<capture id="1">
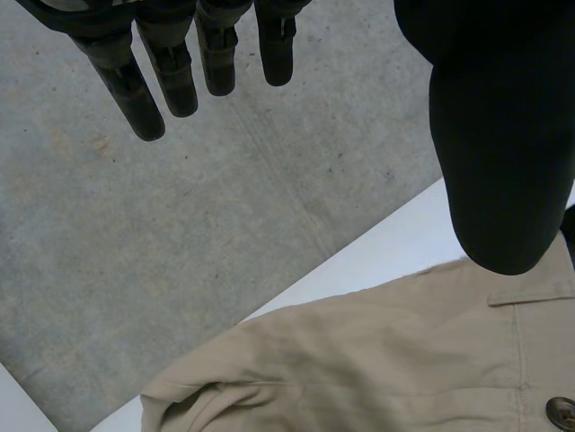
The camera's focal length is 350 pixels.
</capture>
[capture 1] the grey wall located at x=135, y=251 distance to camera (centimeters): 62.9
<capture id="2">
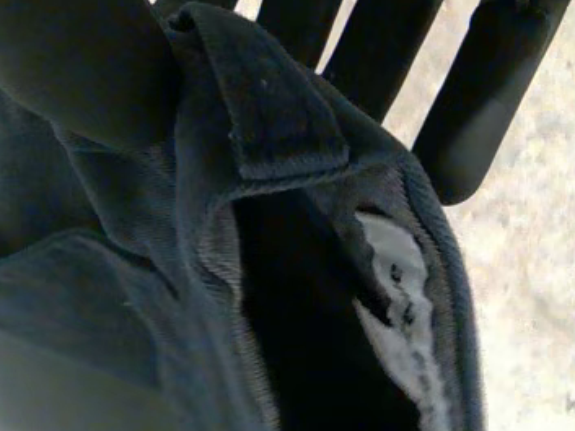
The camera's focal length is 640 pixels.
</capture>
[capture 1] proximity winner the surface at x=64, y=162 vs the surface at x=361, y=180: surface at x=64, y=162
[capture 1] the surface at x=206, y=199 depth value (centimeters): 66.1
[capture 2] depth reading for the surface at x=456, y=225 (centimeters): 67.1
